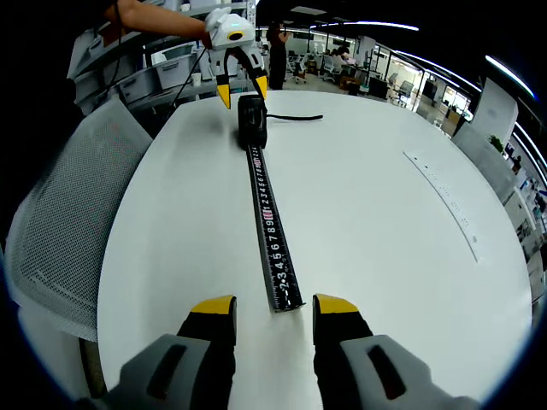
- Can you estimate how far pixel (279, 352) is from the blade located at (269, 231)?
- ~11.8 centimeters.
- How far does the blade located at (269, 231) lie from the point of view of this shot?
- ~18.3 centimeters.
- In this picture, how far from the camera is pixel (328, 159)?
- ~28.3 centimeters.
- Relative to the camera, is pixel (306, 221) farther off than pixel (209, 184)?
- No.
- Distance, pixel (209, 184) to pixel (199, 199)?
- ~3.0 centimeters.
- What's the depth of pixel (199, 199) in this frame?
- ~22.1 centimeters.
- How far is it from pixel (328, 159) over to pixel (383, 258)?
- ~18.0 centimeters.
